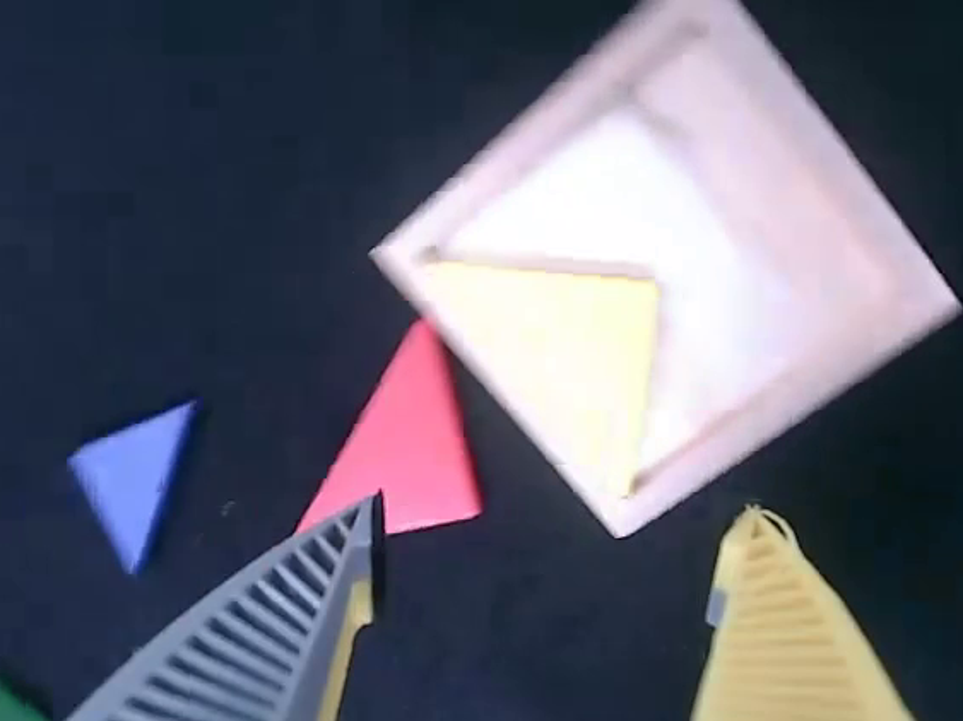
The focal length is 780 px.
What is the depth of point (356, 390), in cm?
25.7
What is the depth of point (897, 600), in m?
0.251
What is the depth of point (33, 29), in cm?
24.7
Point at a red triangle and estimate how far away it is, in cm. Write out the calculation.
Position in the image: (404, 453)
Edge pixels: (356, 423), (480, 492)
Size in pixels = sqrt((480 - 356)**2 + (492 - 423)**2) = 142 px
Physical size ~ 4.7 cm
Distance from the camera = focal length * physical size / size in pixels = 780 * 4.7 / 142 = 25.8 cm
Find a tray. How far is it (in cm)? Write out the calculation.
Position in the image: (847, 231)
Edge pixels: (490, 389), (835, 131)
Size in pixels = sqrt((835 - 490)**2 + (389 - 131)**2) = 431 px
Physical size ~ 12.4 cm
Distance from the camera = focal length * physical size / size in pixels = 780 * 12.4 / 431 = 22.4 cm
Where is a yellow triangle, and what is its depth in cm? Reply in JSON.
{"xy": [565, 351], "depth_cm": 23.9}
